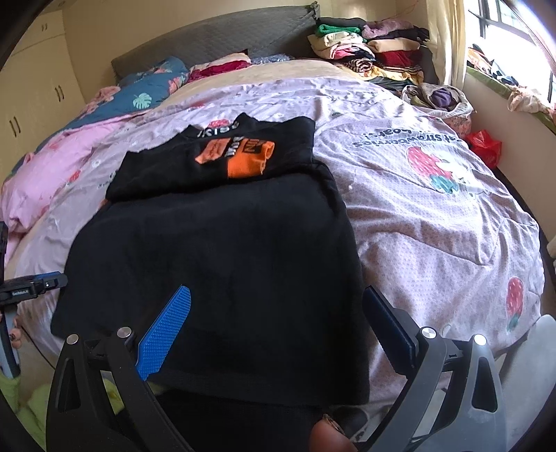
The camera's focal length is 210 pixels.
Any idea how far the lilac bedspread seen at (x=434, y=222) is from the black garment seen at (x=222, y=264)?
The distance is about 9.1 inches.
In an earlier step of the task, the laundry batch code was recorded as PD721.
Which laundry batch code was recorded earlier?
The recorded laundry batch code was PD721.
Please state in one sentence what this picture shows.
The picture shows a black garment with an orange print laid out on a bed, with black gripper jaws bearing blue pads in the foreground.
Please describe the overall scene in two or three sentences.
The scene is a bedroom in which a bed with a pale, floral-patterned cover holds a spread-out black garment. A pile of folded, multicoloured fabrics stands at the far right of the bed, and pale cupboards are visible on the left. Gripper jaws with blue pads extend into view from the bottom and left edges.
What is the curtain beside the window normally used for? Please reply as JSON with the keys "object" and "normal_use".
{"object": "curtain", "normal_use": "covering a window to block light and provide privacy"}
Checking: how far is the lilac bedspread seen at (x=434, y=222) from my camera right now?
Estimated at 7.4 inches.
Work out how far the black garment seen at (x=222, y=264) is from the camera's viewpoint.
Its depth is about 8.0 inches.
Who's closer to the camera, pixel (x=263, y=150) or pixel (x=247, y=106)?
Pixel (x=263, y=150), it seems.
